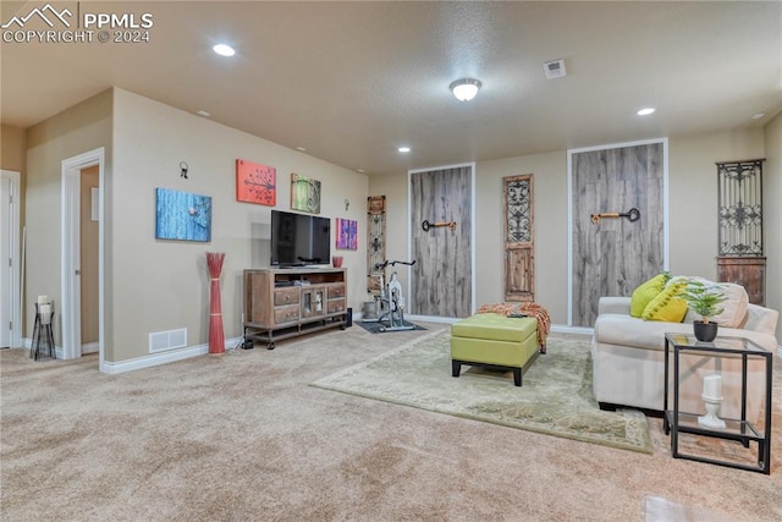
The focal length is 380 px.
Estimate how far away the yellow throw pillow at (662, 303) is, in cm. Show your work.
Endpoints: (643, 311), (687, 311)
Real span ≈ 29.9 cm
Span in pixels = 687 - 643 = 44 px
Distance = focal length × real span / span in pixels = 380 × 29.9 / 44 = 258.2 cm
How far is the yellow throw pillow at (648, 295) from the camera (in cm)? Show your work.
Endpoints: (664, 272), (630, 315)
Real span ≈ 45.6 cm
Span in pixels = √((664 - 630)² + (315 - 272)²) = 55 px
Distance = focal length × real span / span in pixels = 380 × 45.6 / 55 = 315.1 cm
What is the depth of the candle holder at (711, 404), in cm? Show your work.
Endpoints: (710, 373), (713, 428)
Real span ≈ 30.0 cm
Span in pixels = √((713 - 710)² + (428 - 373)²) = 55 px
Distance = focal length × real span / span in pixels = 380 × 30.0 / 55 = 207.3 cm
